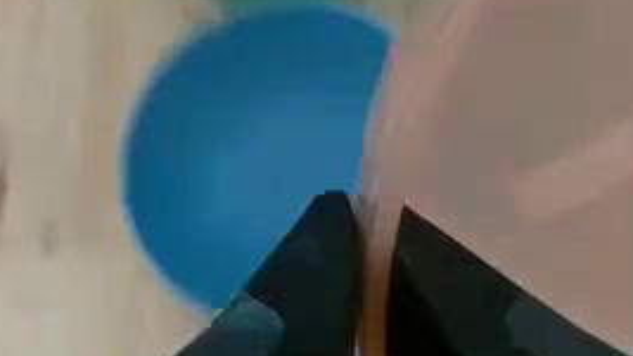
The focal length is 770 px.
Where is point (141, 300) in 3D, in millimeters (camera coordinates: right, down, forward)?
(-91, 62, 403)

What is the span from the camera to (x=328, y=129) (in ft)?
1.318

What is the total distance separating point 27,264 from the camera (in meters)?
0.416

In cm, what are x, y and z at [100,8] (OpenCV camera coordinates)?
(-13.1, -10.3, 45.5)

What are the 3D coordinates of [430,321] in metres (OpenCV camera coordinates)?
(0.011, 0.013, 0.075)

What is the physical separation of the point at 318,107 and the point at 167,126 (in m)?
0.083

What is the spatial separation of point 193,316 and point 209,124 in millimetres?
99

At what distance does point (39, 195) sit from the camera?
0.427 metres

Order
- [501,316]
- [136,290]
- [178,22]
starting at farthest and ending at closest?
1. [178,22]
2. [136,290]
3. [501,316]

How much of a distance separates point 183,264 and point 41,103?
0.521 feet

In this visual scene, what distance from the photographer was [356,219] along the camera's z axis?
9.8 centimetres

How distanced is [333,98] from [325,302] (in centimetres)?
32.3

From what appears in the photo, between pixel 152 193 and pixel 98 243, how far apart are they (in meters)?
0.083

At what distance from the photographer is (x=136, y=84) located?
438 mm

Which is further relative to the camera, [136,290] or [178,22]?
[178,22]

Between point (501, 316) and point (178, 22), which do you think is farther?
point (178, 22)

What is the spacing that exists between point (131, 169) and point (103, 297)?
9.9 cm

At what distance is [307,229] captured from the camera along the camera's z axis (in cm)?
9.3

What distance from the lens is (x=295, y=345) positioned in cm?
6.6

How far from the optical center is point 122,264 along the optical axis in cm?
41.0

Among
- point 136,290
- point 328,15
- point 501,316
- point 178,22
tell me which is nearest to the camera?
point 501,316

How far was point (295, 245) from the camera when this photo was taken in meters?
0.088

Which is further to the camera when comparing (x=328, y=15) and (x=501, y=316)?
(x=328, y=15)
